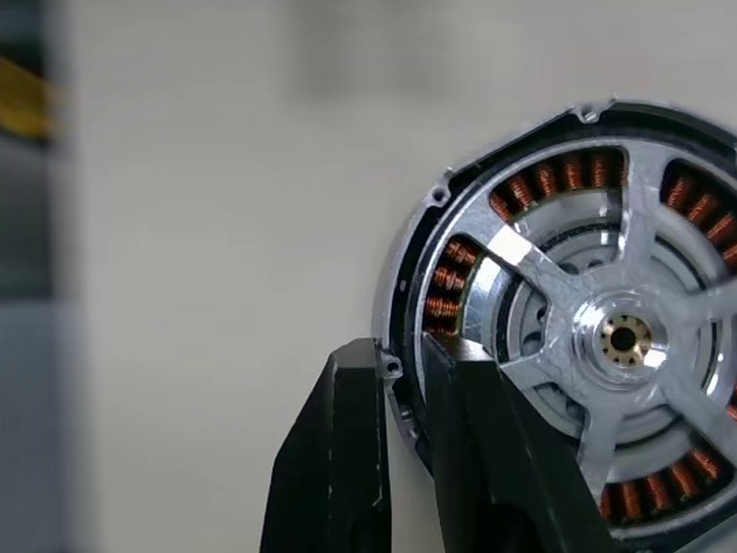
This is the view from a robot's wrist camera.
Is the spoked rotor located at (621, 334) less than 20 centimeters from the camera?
yep
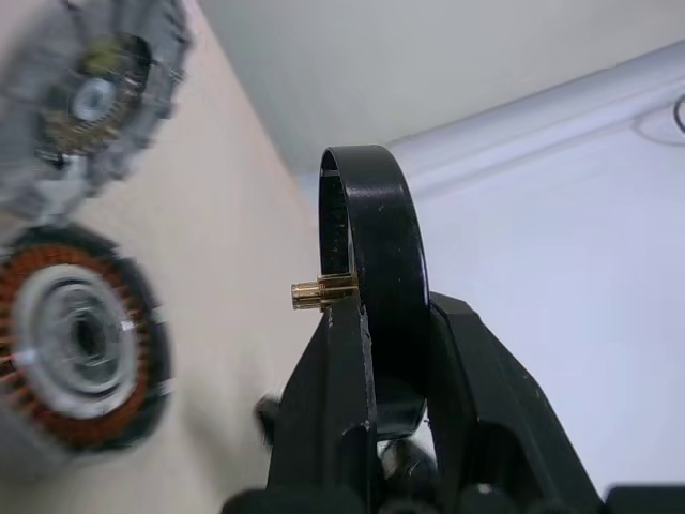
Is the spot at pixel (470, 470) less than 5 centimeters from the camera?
nope
